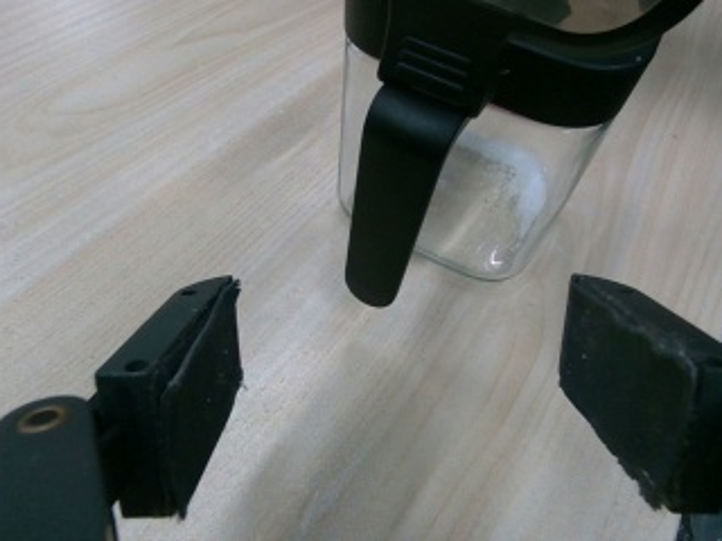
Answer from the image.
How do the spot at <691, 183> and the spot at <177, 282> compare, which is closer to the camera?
spot at <177, 282>
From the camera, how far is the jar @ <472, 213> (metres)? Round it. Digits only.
0.14
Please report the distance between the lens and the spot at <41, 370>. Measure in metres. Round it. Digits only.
0.14
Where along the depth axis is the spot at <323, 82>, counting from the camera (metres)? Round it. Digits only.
0.23
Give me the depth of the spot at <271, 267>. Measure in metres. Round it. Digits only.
0.16
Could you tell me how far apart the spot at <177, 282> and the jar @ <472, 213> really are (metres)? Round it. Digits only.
0.10
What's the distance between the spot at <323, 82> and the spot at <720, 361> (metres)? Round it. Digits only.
0.20
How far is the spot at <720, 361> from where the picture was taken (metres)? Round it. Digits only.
0.07
